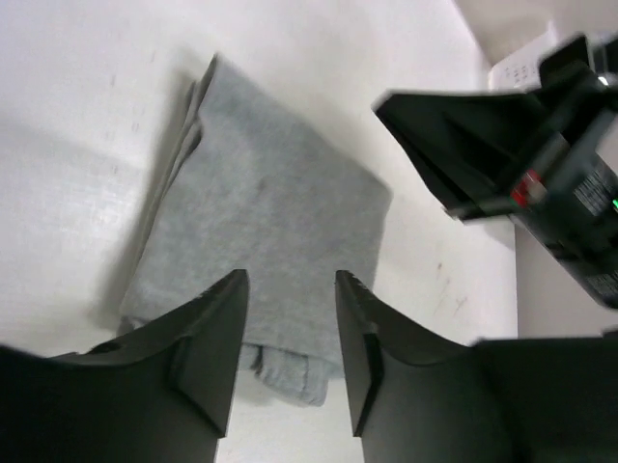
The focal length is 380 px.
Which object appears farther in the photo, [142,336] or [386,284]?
[386,284]

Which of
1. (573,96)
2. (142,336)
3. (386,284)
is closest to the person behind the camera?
(142,336)

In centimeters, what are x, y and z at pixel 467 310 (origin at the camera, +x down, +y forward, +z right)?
(10.4, 52.9, 23.5)

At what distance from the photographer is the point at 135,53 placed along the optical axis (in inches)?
7.69

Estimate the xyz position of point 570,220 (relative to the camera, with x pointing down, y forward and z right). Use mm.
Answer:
(-10, 218, 157)

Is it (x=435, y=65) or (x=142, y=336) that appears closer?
(x=142, y=336)

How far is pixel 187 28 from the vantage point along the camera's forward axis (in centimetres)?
22.0

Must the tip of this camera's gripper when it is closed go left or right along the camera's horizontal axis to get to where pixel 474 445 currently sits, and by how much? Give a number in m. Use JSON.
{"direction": "right", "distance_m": 0.022}

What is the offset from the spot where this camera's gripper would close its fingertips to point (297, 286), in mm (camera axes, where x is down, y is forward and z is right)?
(16, 95, 2)

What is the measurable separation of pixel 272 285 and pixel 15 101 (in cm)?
15.5

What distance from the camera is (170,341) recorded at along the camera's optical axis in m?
0.078

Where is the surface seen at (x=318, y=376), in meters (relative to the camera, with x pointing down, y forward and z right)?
(0.089, 0.238, 0.010)

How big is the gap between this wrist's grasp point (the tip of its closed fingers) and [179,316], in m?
0.061

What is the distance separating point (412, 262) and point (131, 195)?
0.309 meters

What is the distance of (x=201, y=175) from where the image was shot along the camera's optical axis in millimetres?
201

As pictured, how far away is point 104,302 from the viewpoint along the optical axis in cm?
17.6

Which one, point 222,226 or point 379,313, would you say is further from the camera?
point 222,226

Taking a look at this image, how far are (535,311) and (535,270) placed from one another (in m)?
0.082

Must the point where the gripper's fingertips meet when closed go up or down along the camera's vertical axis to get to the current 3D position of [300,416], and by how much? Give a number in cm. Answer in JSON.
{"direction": "down", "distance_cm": 11.1}

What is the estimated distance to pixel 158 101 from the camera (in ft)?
0.667

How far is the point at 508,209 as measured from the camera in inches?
8.57

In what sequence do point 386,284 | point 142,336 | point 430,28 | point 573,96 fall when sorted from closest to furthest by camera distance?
1. point 142,336
2. point 573,96
3. point 386,284
4. point 430,28

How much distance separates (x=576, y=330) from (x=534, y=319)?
0.070 metres

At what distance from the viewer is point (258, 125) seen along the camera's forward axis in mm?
221

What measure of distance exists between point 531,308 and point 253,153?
74.4 cm

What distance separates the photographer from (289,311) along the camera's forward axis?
0.235 m

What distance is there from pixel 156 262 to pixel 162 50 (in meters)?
0.118
